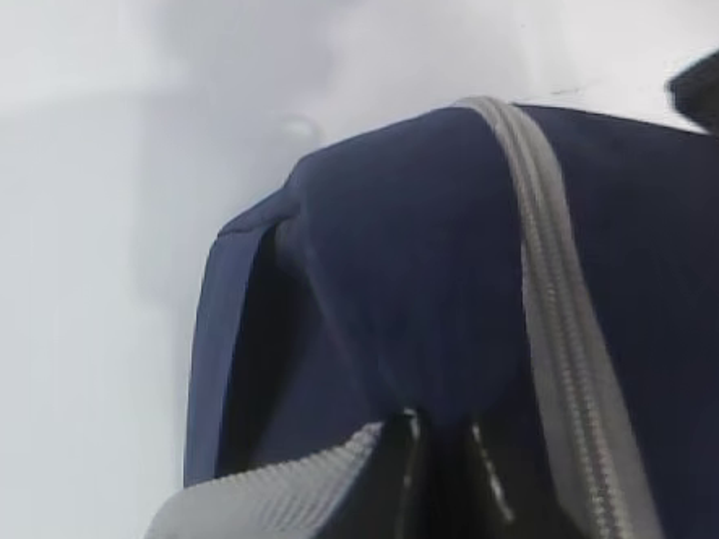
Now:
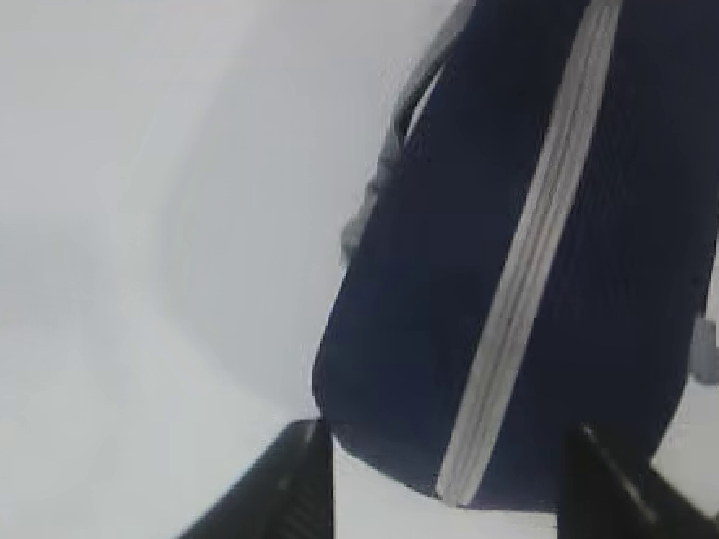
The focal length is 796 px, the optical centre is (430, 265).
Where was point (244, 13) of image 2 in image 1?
out of view
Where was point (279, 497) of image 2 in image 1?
on the gripper
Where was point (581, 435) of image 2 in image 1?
on the gripper
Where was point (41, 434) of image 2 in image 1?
out of view
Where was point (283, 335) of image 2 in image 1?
out of view
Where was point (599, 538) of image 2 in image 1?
on the gripper
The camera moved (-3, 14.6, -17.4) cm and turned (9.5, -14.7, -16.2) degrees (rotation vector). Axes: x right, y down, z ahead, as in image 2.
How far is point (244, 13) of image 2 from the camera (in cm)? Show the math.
Match in image 1: out of view, so can't triangulate
Depth by eye ≈ 56.9 cm
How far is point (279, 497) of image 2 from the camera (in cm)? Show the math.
Match in image 1: it moves with the camera, so can't triangulate
Depth by eye ≈ 9.1 cm
